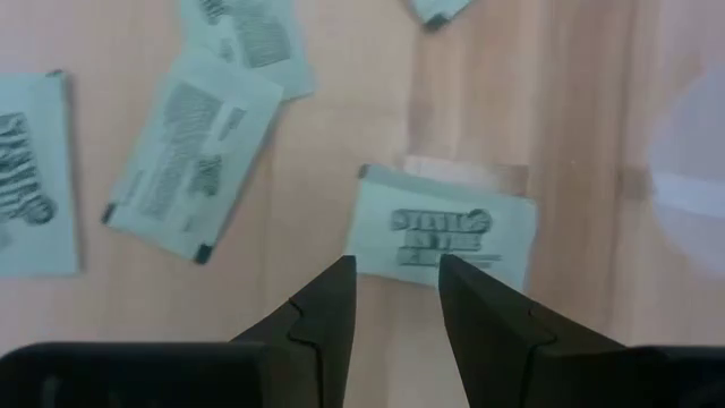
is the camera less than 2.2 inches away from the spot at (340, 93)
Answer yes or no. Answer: No.
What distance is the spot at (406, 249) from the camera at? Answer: Measured from the camera, the spot at (406, 249) is 4.9 inches away.
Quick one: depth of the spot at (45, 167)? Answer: In this image, the depth of the spot at (45, 167) is roughly 4.5 inches.
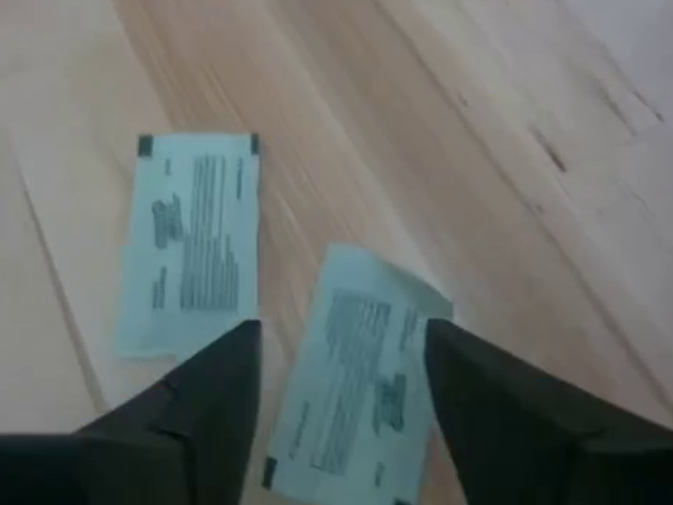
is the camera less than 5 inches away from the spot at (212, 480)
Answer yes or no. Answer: Yes.
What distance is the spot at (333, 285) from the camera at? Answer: Measured from the camera, the spot at (333, 285) is 5.0 inches away.
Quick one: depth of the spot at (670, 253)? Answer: In this image, the depth of the spot at (670, 253) is roughly 5.4 inches.
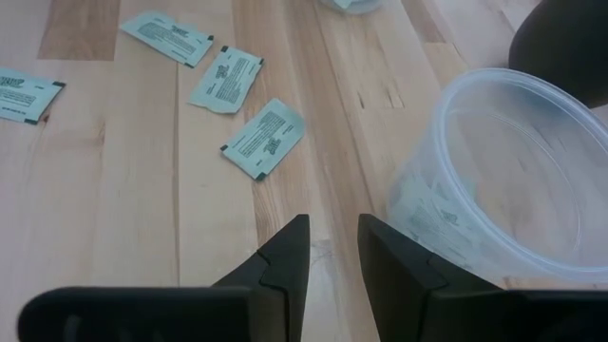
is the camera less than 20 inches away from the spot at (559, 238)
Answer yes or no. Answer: Yes.
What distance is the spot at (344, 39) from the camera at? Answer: Measured from the camera, the spot at (344, 39) is 11.0 inches away.
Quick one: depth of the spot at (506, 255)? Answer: In this image, the depth of the spot at (506, 255) is roughly 4.6 inches.
